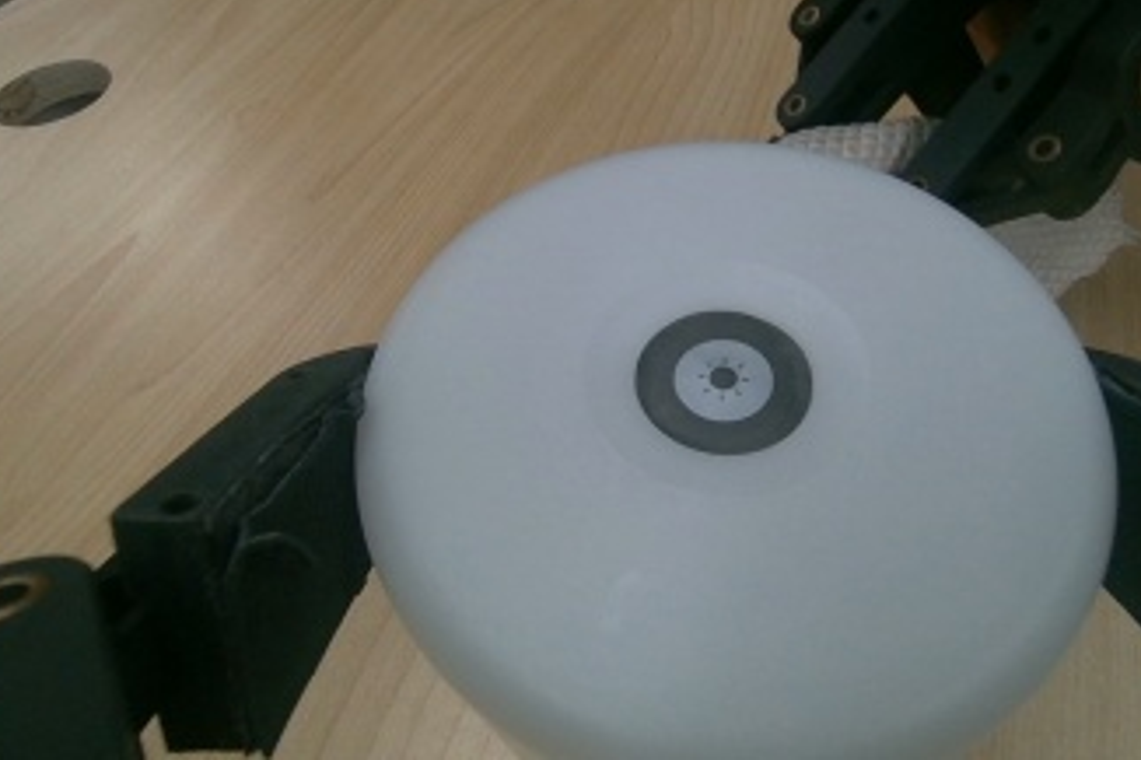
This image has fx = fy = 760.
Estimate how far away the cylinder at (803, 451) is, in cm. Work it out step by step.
Actual size ≈ 7.3 cm
Edge pixels: (358, 451), (1111, 451)
Apparent size = 1111 - 358 = 753 px
Depth = focal length × actual size / apparent size = 760 × 7.3 / 753 = 7.4 cm
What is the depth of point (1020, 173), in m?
0.138
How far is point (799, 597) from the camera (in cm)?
6.2
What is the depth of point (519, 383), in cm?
7.6
